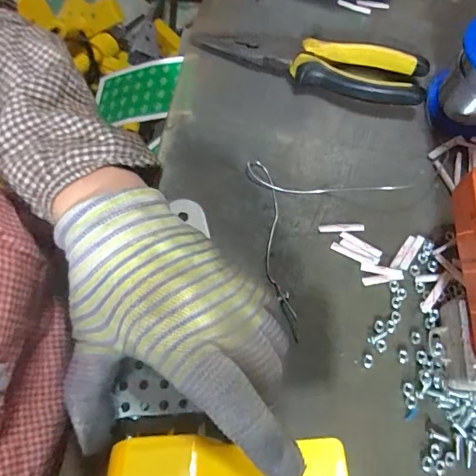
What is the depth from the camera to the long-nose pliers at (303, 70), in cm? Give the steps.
Edges: (194, 40), (425, 77)
Actual span across the view ≈ 18.8 cm
Span in the image = √((425 − 194)² + (77 − 40)²) = 234 px
Focal length ≈ 400 px
Distance from the camera = focal length × actual span / span in the image = 400 × 18.8 / 234 = 32.1 cm
